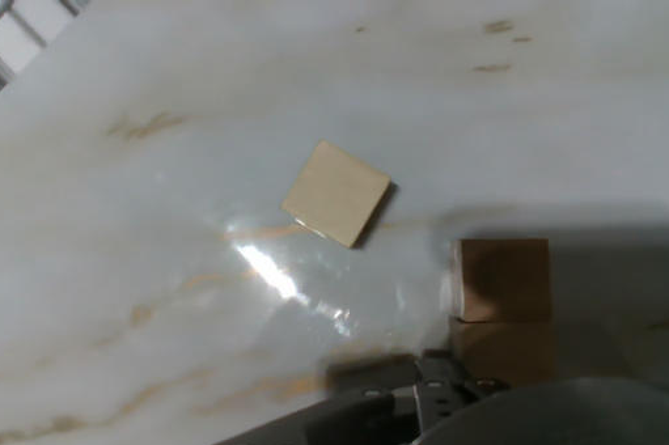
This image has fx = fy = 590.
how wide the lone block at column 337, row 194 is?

About 3 centimetres.

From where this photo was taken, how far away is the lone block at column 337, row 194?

About 21 centimetres.

